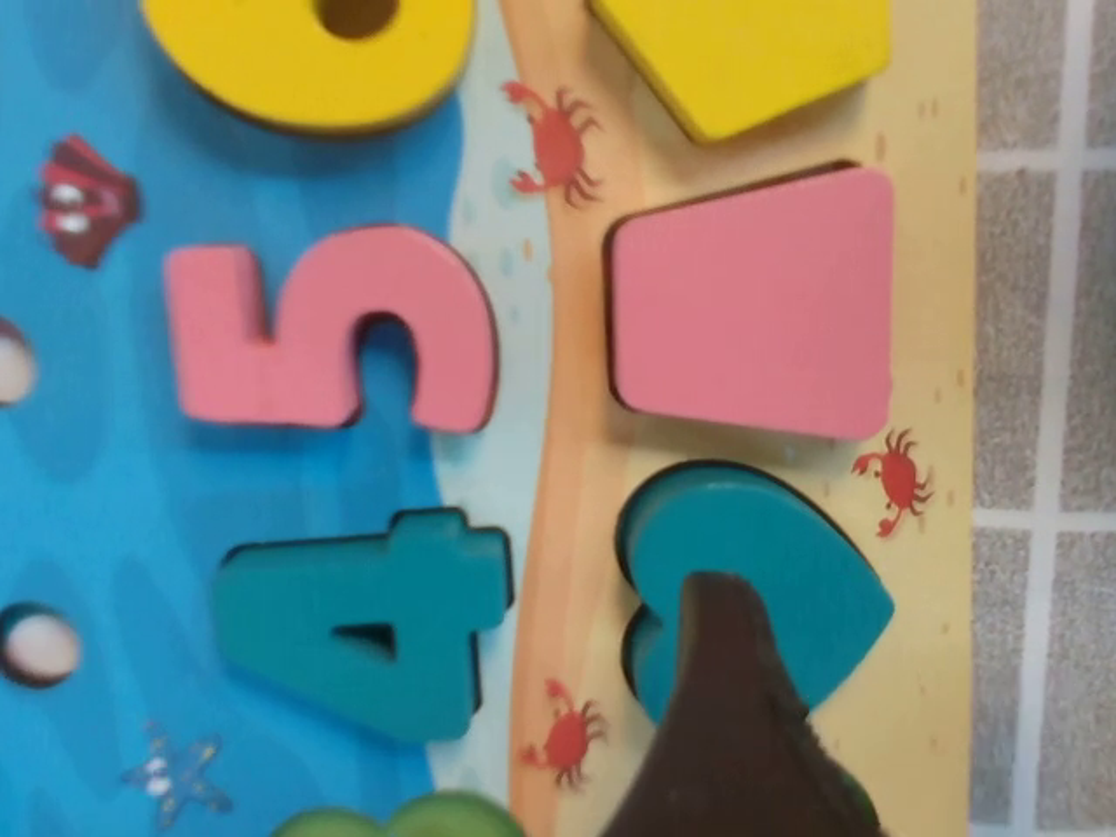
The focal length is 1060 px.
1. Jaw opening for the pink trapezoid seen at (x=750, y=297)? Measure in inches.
1.3 inches
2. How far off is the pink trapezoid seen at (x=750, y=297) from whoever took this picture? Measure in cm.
12.7 centimetres
